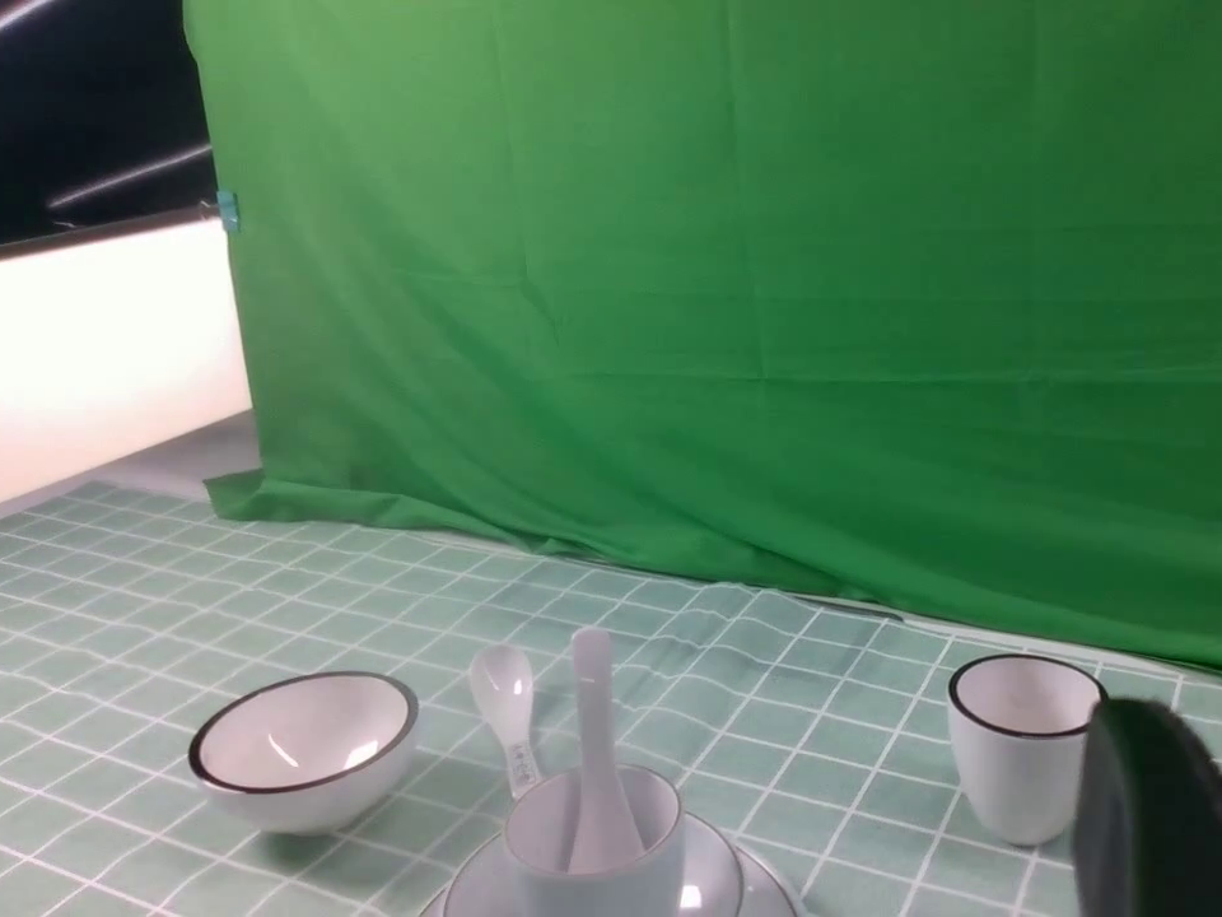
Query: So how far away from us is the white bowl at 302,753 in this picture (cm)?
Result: Close to 62.7 cm.
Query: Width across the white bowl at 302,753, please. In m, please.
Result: I'd put it at 0.113 m.
